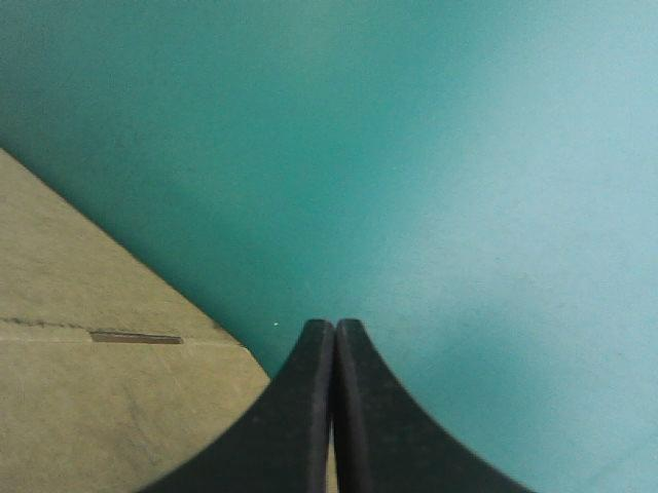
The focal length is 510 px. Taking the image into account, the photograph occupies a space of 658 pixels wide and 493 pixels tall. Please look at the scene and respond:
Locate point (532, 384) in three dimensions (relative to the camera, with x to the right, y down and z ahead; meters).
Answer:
(0.103, 0.082, 0.258)

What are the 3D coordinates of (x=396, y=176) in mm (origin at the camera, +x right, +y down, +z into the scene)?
(40, -27, 298)

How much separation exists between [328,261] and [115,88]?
20.4cm

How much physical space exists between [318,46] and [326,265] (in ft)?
0.465

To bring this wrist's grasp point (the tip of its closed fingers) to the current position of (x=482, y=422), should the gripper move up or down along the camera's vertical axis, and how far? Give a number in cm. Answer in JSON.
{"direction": "down", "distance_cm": 7.0}

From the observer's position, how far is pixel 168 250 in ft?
1.083

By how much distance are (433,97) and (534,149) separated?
6.5 cm

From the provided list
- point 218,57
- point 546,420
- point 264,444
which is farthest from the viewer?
point 218,57

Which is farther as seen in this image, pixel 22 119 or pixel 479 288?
pixel 22 119

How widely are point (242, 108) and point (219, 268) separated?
10.6 centimetres

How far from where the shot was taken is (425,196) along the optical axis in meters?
0.292

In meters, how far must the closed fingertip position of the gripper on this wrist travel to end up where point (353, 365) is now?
0.028

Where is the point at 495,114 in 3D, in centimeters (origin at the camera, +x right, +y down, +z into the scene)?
(9.5, -6.2, 29.0)

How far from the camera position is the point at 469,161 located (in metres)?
0.289

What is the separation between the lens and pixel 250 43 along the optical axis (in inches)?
13.49

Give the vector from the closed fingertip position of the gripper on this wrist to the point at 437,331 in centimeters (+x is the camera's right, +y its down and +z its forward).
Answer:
(5.8, 2.7, 15.4)

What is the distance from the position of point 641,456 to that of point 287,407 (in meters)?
0.234

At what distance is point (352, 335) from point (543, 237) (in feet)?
0.642

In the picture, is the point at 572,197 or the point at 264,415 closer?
the point at 264,415

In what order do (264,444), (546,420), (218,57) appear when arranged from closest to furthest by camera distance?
(264,444), (546,420), (218,57)

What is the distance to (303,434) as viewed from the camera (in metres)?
0.073

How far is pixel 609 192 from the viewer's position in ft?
0.874

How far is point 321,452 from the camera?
0.228ft

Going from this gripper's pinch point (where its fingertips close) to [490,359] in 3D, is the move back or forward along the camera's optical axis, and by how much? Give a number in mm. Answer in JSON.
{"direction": "forward", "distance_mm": 144}

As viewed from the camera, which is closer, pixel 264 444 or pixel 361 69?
pixel 264 444

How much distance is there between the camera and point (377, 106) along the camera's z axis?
30.9cm

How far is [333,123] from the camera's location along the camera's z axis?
1.034 ft
